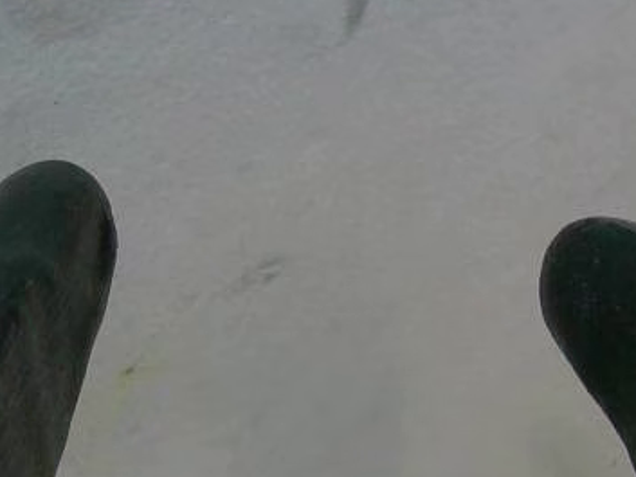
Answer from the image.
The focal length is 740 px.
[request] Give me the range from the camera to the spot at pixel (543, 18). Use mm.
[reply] 347
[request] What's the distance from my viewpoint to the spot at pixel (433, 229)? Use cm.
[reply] 39.3
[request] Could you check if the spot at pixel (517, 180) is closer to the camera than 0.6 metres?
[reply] yes
